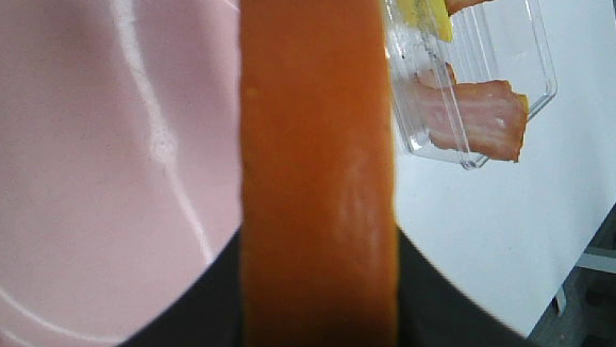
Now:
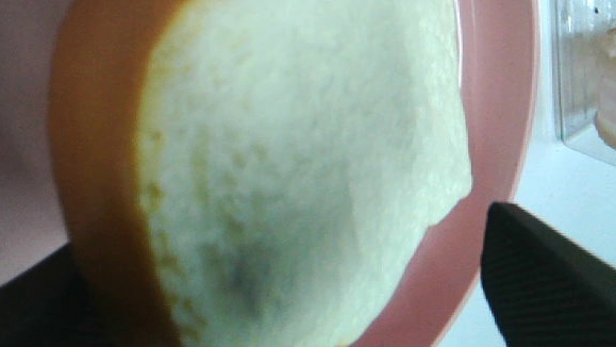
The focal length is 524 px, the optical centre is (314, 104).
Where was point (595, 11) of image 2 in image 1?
[402, 57]
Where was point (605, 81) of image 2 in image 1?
[422, 102]
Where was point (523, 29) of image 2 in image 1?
hidden
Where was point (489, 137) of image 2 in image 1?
hidden
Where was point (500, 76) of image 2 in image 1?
hidden
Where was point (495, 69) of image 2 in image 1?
hidden
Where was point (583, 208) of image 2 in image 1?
[446, 203]
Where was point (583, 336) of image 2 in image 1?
on the gripper
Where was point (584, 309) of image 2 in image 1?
on the gripper
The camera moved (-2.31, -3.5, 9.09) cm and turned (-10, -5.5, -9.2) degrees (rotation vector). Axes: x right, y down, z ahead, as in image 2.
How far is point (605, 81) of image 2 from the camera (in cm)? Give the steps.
Same point in image 1: (422, 102)
Lens distortion: small
With the camera's turn undone = (422, 102) rotated by (10, 5.5, 9.2) degrees = (484, 31)
Disparity in x = 484 − 605 = -121 px
Pixels from centre = 484 − 314 = 170 px
Depth = (focal length × move right − pixels from centre × move ahead) / disparity = (524 × (-2.31) − 170 × 9.09) / (-121) = (-1210.44 − 1545.3) / (-121) = -2755.74 / (-121) = 22.8 cm
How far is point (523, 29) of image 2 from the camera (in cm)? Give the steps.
Same point in image 1: hidden, so can't triangulate
Estimated depth ≈ 18.5 cm
